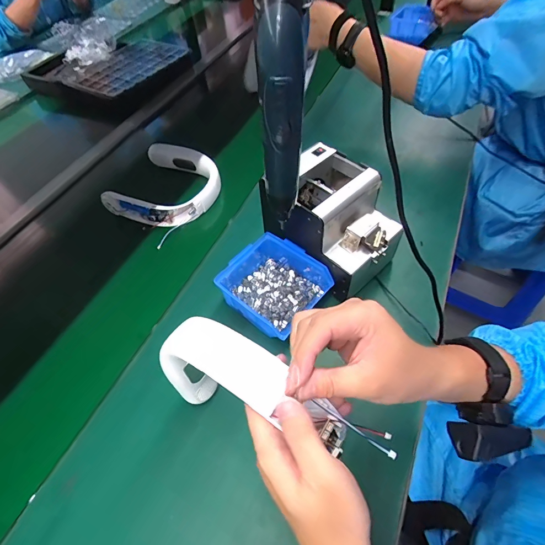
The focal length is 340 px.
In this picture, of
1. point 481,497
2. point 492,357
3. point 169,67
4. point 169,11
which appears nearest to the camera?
point 492,357

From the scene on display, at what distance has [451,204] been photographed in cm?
79.1

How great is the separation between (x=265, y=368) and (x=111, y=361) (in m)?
0.677

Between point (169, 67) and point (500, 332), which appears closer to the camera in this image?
point (500, 332)

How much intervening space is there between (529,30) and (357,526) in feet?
2.272

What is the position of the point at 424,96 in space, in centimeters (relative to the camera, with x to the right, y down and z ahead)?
(28.9, -33.5, 63.7)

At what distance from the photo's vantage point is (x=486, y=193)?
784 mm

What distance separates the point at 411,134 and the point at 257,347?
0.675 m

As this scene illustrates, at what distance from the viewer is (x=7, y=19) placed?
126.8cm

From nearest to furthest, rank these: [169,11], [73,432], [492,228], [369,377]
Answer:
[369,377] < [73,432] < [492,228] < [169,11]

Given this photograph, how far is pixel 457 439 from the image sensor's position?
0.962ft

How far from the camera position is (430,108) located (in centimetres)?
65.2

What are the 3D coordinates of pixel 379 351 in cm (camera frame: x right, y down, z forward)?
(7.9, 5.8, 24.6)

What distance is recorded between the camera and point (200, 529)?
38.1 centimetres

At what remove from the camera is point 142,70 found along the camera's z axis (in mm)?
1032

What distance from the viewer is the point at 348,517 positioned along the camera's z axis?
0.211m

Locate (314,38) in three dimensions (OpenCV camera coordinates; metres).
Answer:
(0.099, -0.550, 0.787)

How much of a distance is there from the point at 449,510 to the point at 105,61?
58.70 inches

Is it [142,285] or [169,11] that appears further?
[169,11]

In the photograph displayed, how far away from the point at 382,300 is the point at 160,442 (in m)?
0.375

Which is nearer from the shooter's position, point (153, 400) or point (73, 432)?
point (153, 400)

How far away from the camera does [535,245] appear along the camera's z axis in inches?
31.39

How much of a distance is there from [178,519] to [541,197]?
0.908 metres
